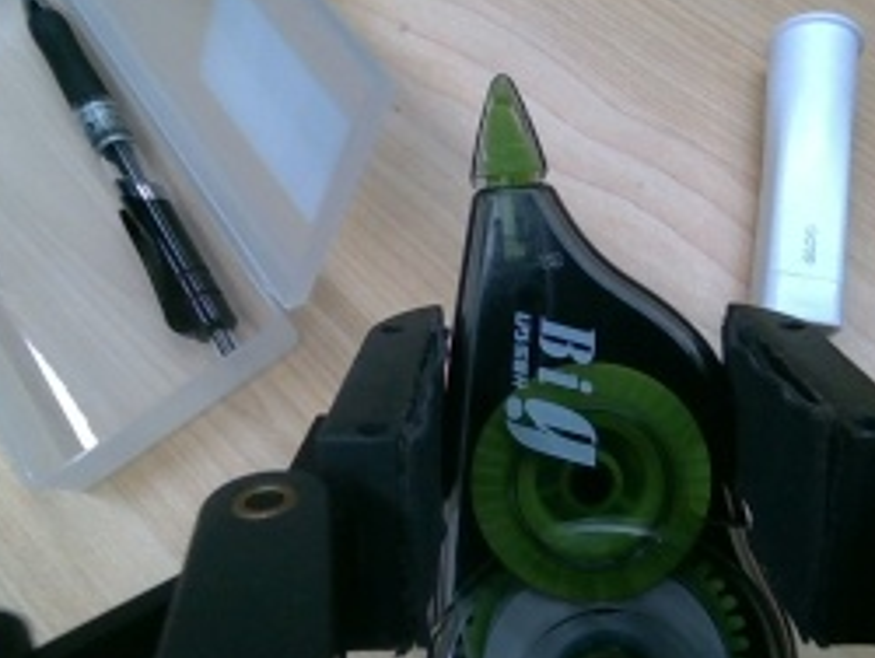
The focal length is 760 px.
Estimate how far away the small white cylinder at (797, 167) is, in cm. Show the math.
True size: about 2.1 cm
Edge pixels: (764, 165), (848, 171)
Size in pixels = sqrt((848 - 764)^2 + (171 - 165)^2) = 84 px
Distance from the camera = focal length * true size / size in pixels = 760 * 2.1 / 84 = 19.0 cm
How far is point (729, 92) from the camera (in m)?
0.23
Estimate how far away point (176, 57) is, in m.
0.24
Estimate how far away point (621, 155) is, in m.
0.22
